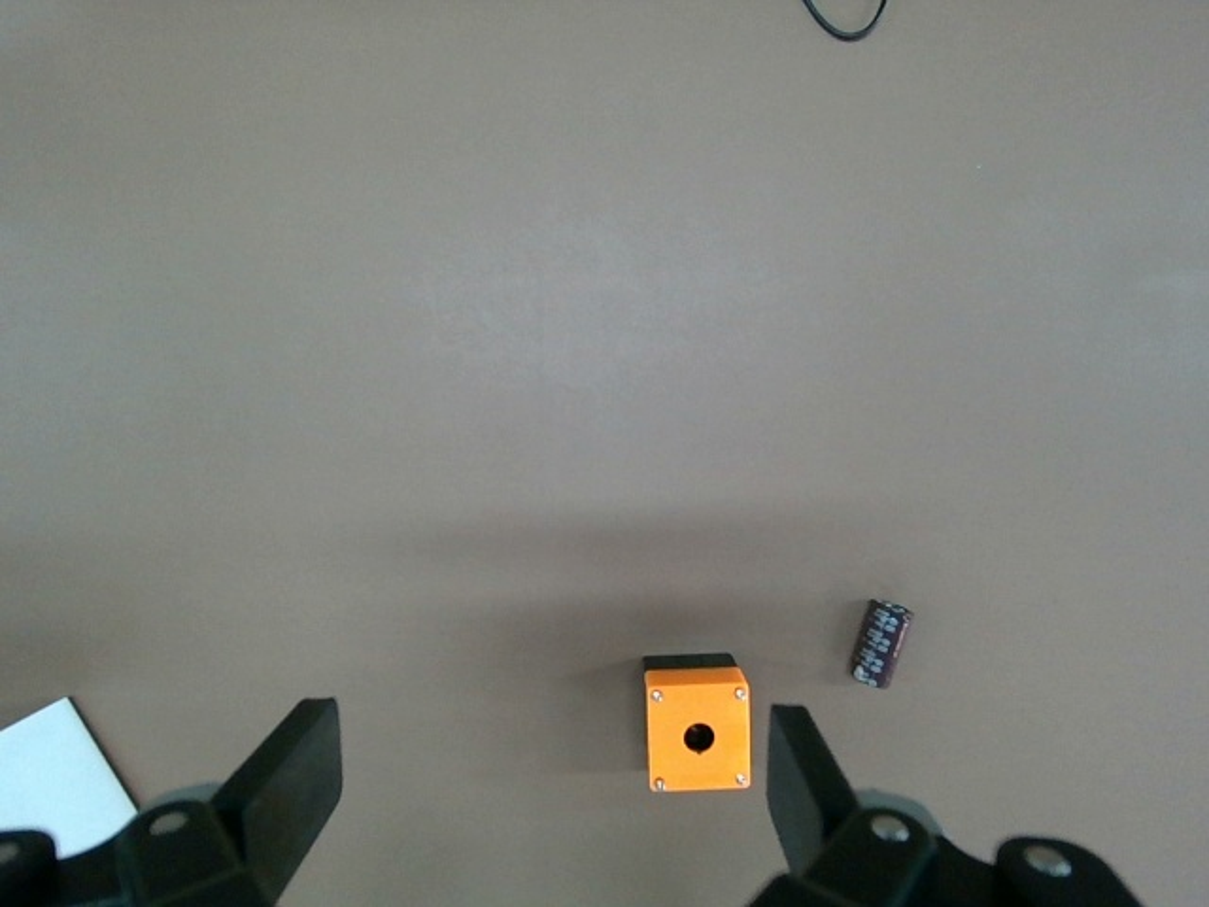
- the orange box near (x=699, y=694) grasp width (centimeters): 7.3
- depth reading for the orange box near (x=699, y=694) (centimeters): 52.1
